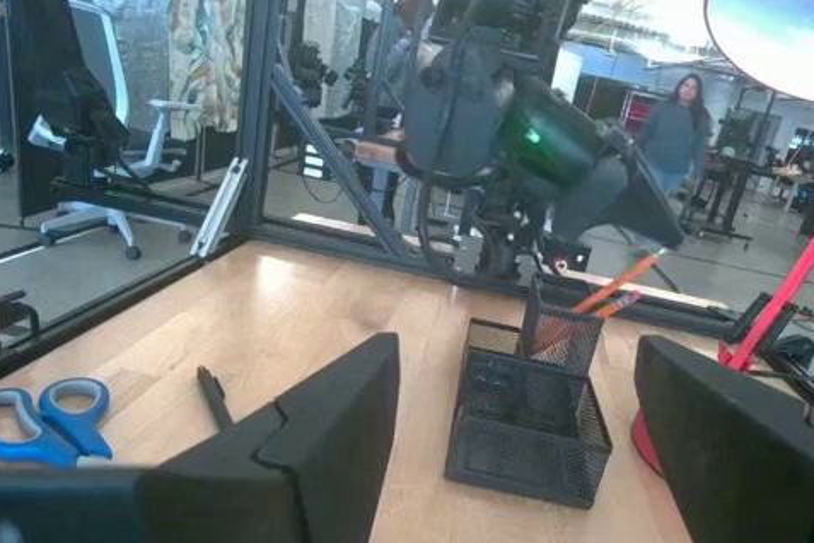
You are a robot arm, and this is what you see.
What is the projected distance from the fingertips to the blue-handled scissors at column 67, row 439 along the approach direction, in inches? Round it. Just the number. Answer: 8
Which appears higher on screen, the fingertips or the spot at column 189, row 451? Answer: the fingertips
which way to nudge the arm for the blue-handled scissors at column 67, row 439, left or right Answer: left
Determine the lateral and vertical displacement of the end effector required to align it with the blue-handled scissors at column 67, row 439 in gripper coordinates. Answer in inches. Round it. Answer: 10 to the left, then 7 down
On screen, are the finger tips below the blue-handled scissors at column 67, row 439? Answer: no
